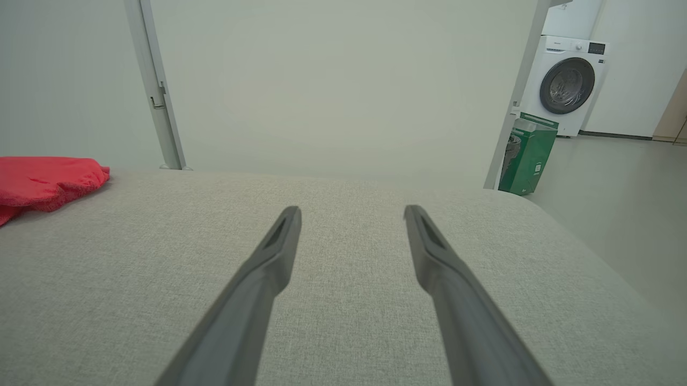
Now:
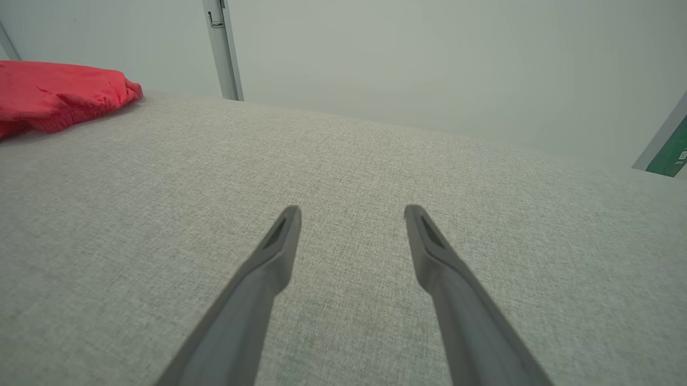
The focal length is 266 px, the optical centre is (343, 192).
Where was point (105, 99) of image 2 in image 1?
[90, 183]
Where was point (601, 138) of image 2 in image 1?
[455, 168]
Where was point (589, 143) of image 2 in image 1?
[448, 172]
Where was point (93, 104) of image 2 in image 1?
[81, 187]
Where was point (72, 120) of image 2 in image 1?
[65, 200]
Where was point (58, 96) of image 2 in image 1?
[57, 184]
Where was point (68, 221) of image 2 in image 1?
[103, 262]
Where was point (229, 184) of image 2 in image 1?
[202, 228]
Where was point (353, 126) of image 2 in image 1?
[278, 183]
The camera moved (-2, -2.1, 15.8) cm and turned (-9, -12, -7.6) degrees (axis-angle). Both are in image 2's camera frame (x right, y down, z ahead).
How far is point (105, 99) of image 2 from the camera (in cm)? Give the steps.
Match in image 1: (90, 183)
Lens distortion: too large to triangulate
Depth ≈ 28.1 cm
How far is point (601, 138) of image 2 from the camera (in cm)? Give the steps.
Match in image 1: (455, 168)
Lens distortion: too large to triangulate
Depth ≈ 49.2 cm
